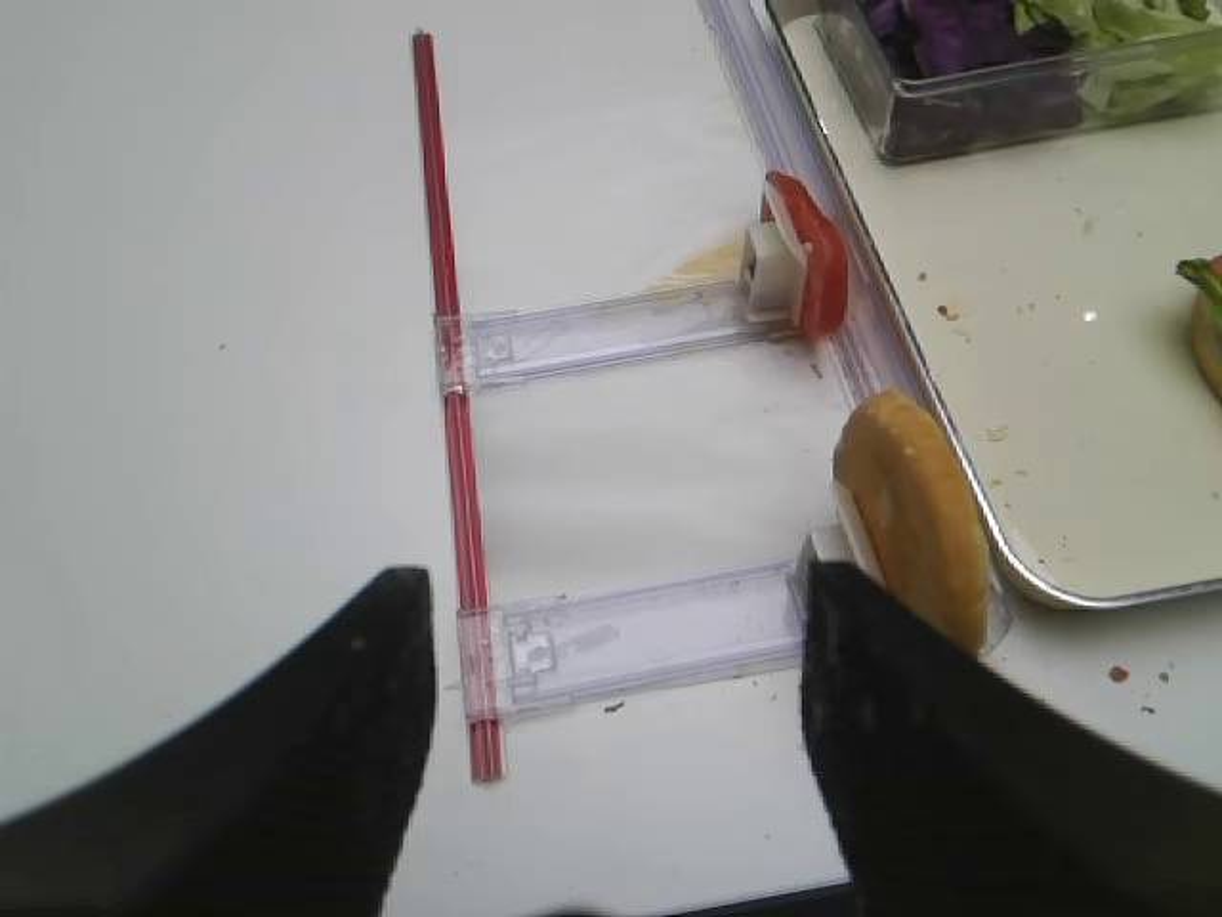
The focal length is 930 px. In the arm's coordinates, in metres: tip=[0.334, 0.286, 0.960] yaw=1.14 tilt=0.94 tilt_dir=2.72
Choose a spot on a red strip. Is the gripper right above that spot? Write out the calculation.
Red strip: pixel (461, 438)
Going straight down, the gripper lands at: (625, 858)
Error right in the picture ≈ -0.065 m
Error up in the picture ≈ 0.157 m
Picture right, in the arm's axes = (cos(yaw), sin(yaw)) = (cos(1.14), sin(1.14)) = (0.418, 0.909)
Picture up, in the arm's axes = (-sin(yaw), cos(yaw)) = (-0.909, 0.418)
Move = error right · picture right + error up · picture up = -0.065 · (0.418, 0.909) + 0.157 · (-0.909, 0.418) = (-0.170, 0.007) m
Target = tip + move = (0.334, 0.286) + (-0.170, 0.007) = (0.164, 0.293) m
Length of the move = √((-0.170)² + 0.007²) = 0.170 m
Lined up (within 0.02 m)? 0.170 ≥ 0.02, so no
